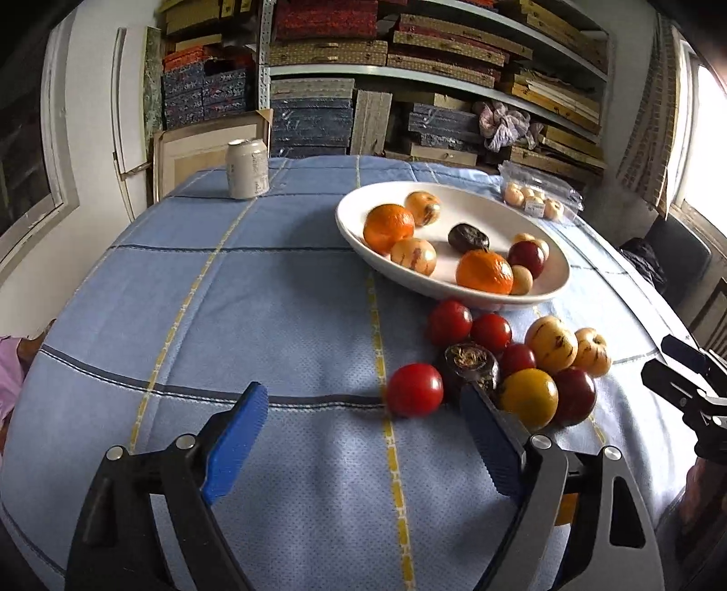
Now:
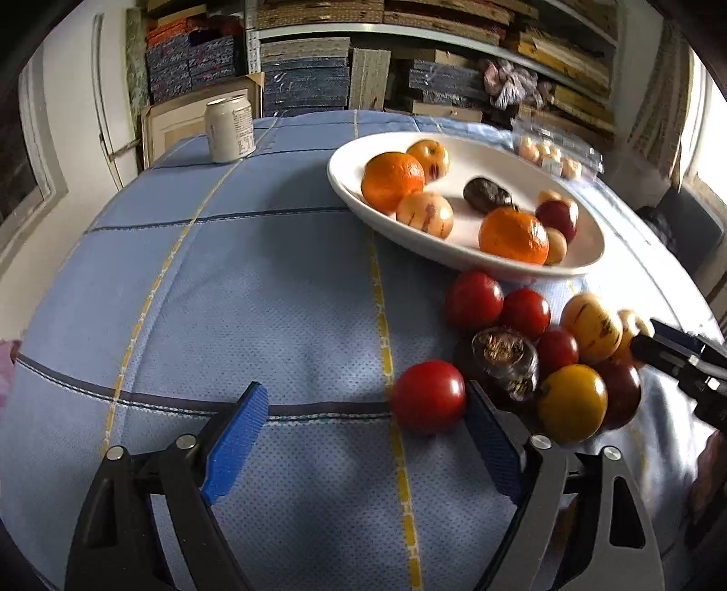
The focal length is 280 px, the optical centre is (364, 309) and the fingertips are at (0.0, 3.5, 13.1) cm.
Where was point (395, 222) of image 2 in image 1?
[389, 262]
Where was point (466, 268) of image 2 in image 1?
[444, 298]
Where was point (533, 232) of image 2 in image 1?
[497, 269]
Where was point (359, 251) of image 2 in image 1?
[360, 283]
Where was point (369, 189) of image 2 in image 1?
[369, 234]
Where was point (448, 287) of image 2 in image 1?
[430, 312]
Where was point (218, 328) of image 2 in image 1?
[247, 339]
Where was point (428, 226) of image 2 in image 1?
[415, 265]
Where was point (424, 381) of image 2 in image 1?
[410, 379]
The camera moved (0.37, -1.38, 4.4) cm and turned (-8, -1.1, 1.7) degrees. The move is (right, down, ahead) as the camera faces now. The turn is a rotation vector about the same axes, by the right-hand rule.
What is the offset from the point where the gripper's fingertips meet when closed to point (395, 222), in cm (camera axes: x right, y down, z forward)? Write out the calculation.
Match in image 1: (389, 262)
Lens distortion: small
Without the rotation = (389, 262) rotated by (8, 1.1, -1.7) degrees = (393, 220)
Parallax in x = 393 - 395 = -2 px, too small to triangulate
Depth by eye ≈ 14.6 cm
Right of the camera ≈ 1.6 cm
Down from the camera ≈ -4.7 cm
Offset = (right, down, depth) - fingertips = (1.6, -4.7, 14.6) - (0.0, 3.5, 13.1) = (1.6, -8.2, 1.5) cm
Between the fingers? no
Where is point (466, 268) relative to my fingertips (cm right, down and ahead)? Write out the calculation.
Match in image 1: (444, 298)
Lens distortion: too large to triangulate
Depth by eye ≈ 14.7 cm
Right of the camera ≈ 5.6 cm
Down from the camera ≈ -2.3 cm
Offset = (right, down, depth) - fingertips = (5.6, -2.3, 14.7) - (0.0, 3.5, 13.1) = (5.6, -5.8, 1.6) cm
Between the fingers? no
